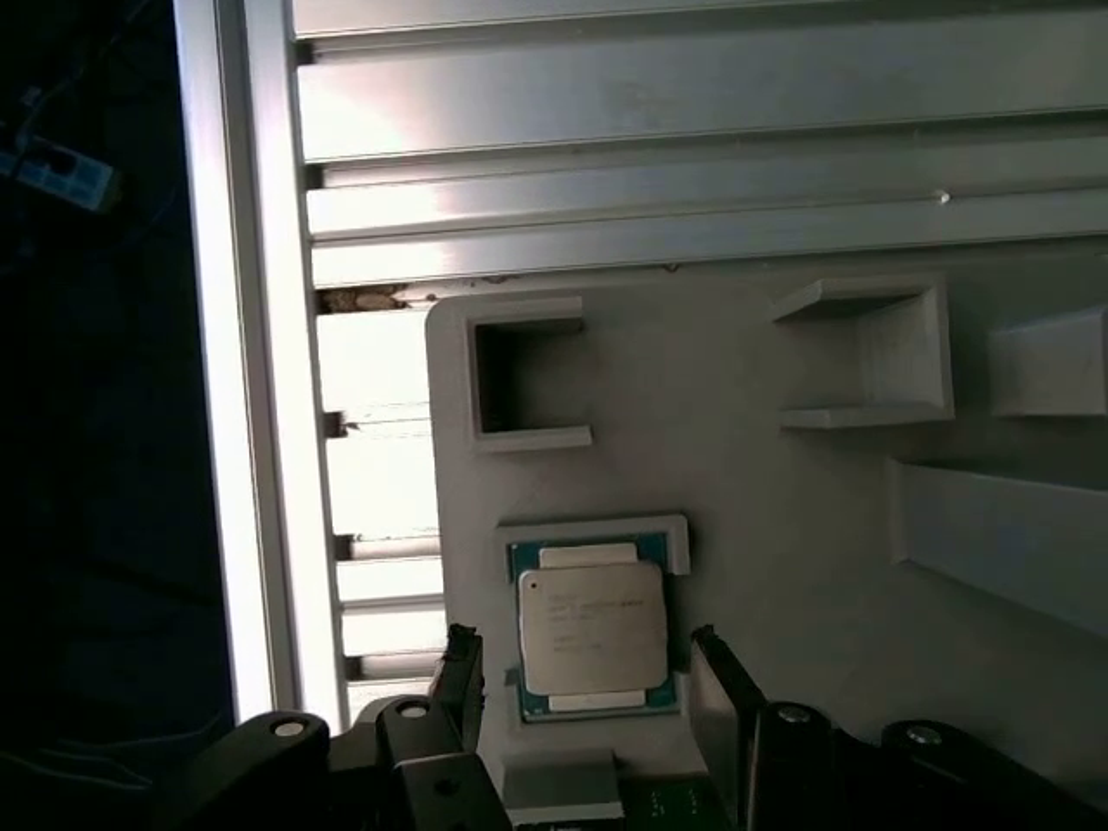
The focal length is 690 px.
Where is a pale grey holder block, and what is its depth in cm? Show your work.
Position in the image: (894, 315)
Opposite edges: (857, 279), (866, 426)
Span in the image = sqrt((866 - 857)**2 + (426 - 279)**2) = 147 px
Physical span ~ 3.8 cm
Depth = focal length * physical span / span in the image = 690 * 3.8 / 147 = 17.8 cm
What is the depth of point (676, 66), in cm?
21.8
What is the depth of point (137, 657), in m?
1.063
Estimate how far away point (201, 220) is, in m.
0.219
